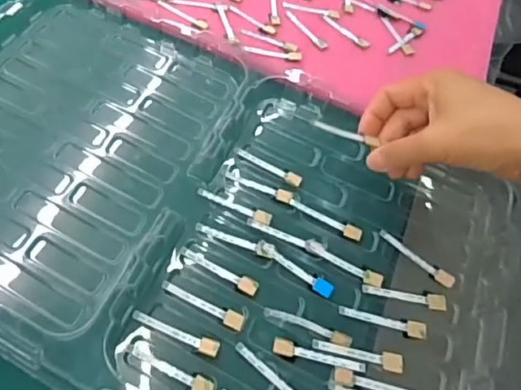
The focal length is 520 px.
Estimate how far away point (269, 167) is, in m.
0.428
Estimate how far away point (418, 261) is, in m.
0.393
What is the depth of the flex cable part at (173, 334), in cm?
34.3
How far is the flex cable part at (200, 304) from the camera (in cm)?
35.9
